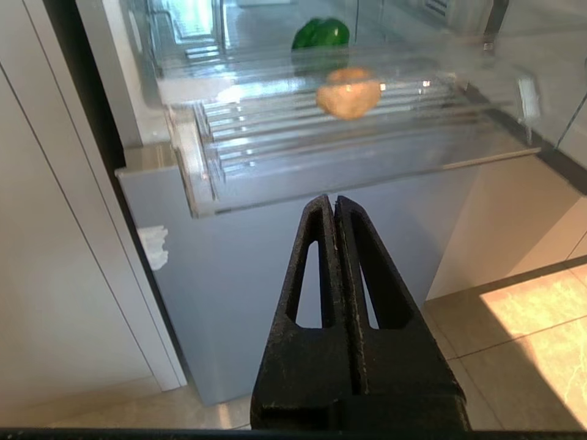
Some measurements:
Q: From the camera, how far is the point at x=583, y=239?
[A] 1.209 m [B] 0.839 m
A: [A]
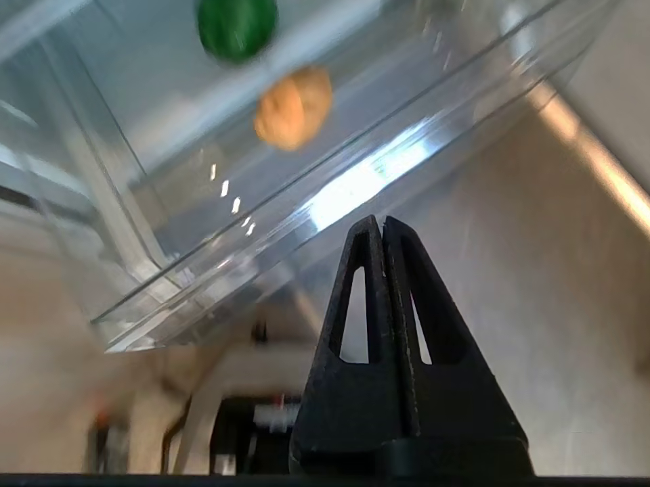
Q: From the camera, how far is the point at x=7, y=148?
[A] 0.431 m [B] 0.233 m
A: [A]
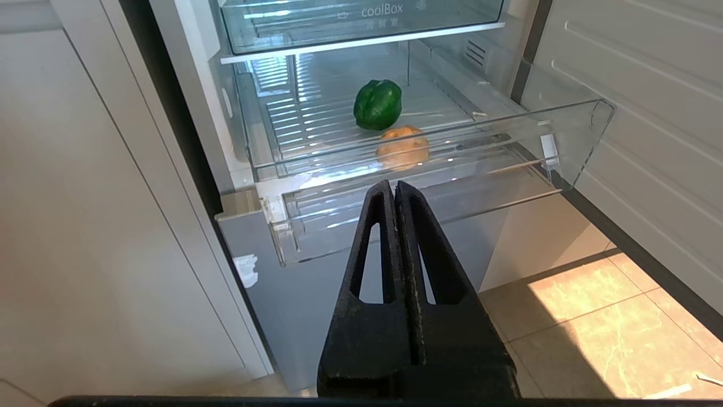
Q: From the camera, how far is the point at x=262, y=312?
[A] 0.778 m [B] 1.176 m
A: [A]
